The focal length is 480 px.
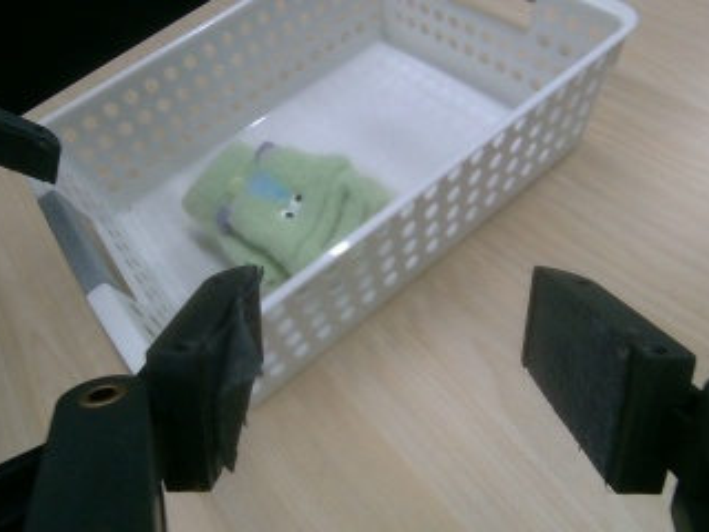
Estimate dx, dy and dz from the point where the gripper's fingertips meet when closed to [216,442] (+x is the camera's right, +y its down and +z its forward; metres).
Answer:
(-0.029, 0.020, -0.040)

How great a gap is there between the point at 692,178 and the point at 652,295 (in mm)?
86

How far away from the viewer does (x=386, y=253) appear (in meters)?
0.23

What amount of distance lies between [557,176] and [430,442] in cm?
17.9

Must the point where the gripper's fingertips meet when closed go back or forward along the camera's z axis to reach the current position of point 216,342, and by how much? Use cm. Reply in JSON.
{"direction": "back", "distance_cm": 4.1}

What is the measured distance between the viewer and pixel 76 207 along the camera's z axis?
264 mm

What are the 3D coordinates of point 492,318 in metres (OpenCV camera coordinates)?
(0.074, 0.028, 0.258)

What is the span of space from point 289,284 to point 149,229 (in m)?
0.19

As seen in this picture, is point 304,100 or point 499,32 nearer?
point 499,32

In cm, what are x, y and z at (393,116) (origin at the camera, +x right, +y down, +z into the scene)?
(2.8, -10.9, 35.2)

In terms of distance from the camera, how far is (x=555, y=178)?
0.30m

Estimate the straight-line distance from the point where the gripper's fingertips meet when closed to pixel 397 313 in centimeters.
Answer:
15.9

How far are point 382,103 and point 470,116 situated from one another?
0.221ft

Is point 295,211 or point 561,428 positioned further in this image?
point 295,211

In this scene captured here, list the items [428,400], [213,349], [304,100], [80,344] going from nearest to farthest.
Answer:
1. [213,349]
2. [428,400]
3. [80,344]
4. [304,100]

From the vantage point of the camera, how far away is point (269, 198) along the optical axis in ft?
0.89

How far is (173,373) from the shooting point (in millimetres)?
66

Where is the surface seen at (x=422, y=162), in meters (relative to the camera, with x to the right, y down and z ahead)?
(0.045, -0.069, 0.325)

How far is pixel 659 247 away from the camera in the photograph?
263 mm

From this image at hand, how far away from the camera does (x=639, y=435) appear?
0.229 feet

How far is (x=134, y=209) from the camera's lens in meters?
0.35

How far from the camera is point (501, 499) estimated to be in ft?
0.70

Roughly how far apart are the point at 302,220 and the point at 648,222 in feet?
0.64

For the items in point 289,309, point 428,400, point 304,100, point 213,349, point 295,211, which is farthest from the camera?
point 304,100

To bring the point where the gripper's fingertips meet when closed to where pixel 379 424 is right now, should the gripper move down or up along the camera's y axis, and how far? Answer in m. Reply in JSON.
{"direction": "down", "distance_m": 0.072}

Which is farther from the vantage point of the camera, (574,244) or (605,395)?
(574,244)

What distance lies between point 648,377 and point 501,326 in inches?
7.57
